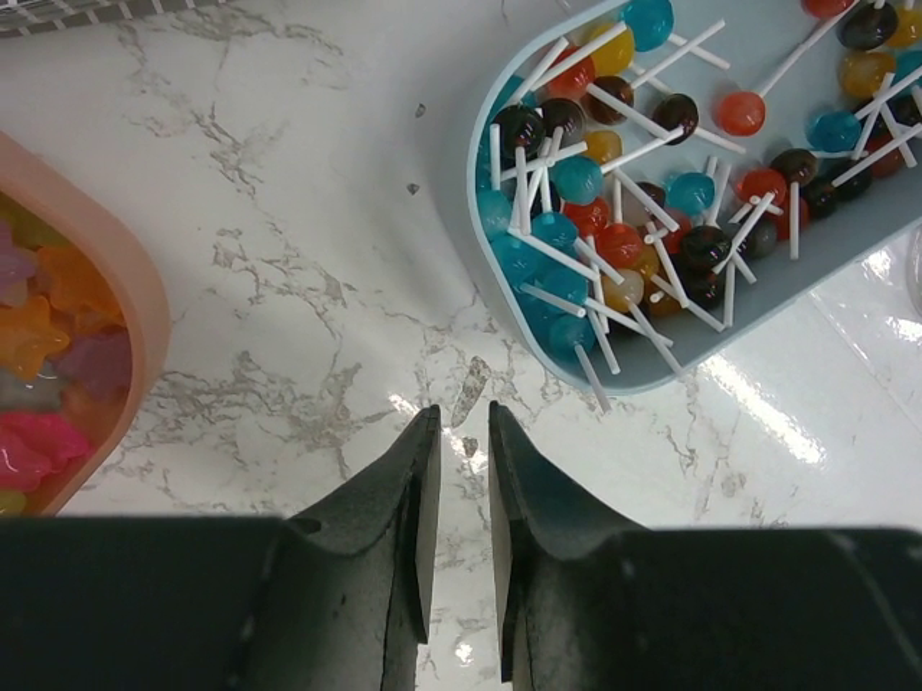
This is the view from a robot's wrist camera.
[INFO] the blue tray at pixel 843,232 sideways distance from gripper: 130mm to the right.
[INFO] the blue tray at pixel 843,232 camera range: 191mm.
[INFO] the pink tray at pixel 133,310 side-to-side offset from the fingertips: 72mm to the left.
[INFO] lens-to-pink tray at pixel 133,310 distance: 123mm.
